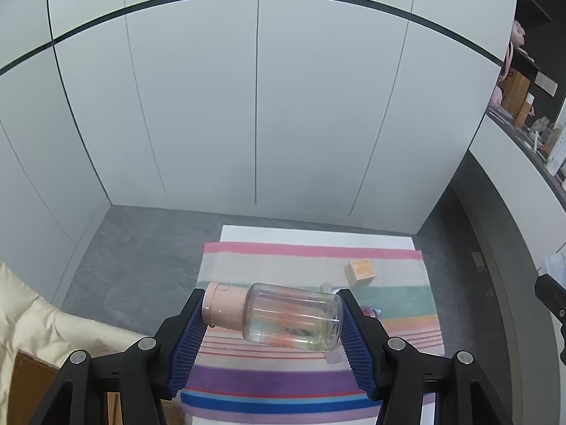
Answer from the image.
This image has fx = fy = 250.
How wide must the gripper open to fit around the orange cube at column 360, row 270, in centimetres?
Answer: 6.5 centimetres.
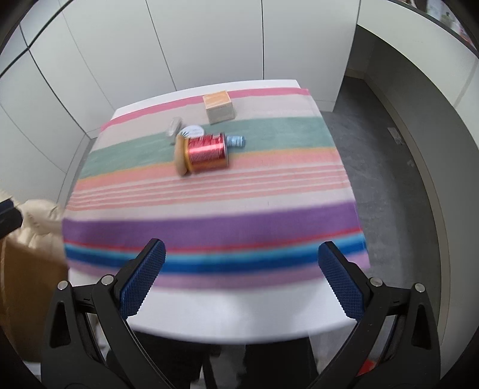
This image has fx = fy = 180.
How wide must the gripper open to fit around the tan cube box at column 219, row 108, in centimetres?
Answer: 5.2 centimetres.
